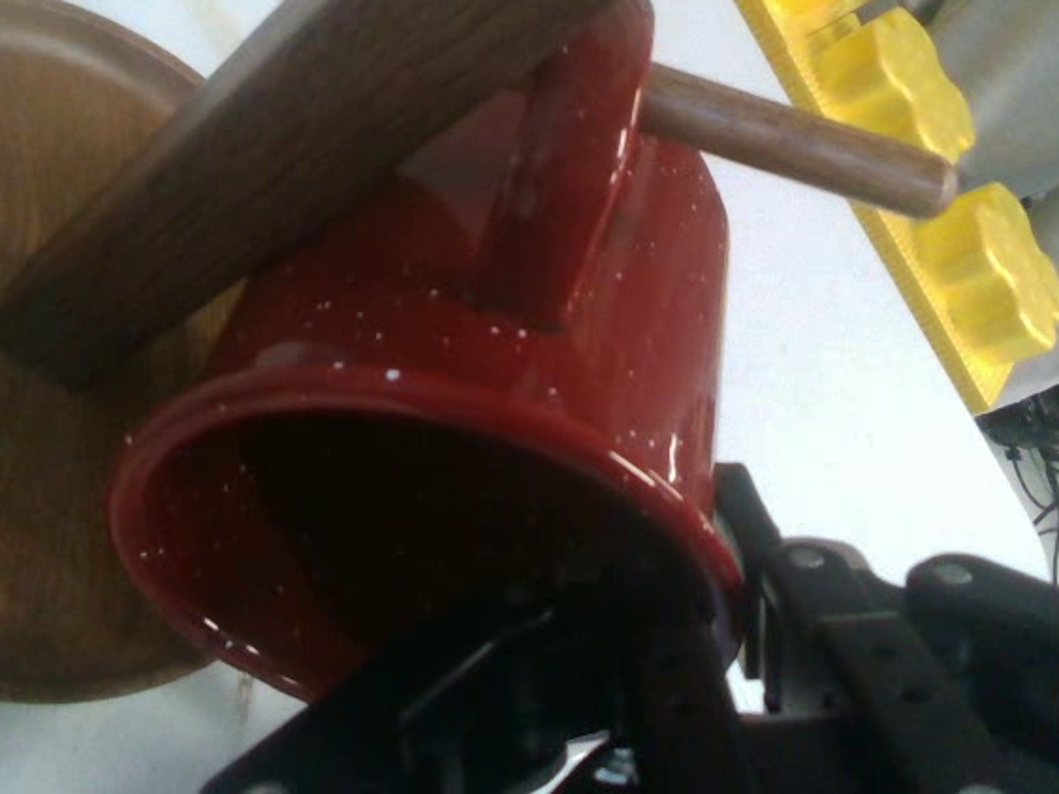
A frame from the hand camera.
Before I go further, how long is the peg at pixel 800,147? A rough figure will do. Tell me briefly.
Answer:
That's around 0.05 metres.
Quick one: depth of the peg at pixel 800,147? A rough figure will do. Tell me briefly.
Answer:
0.16 metres.
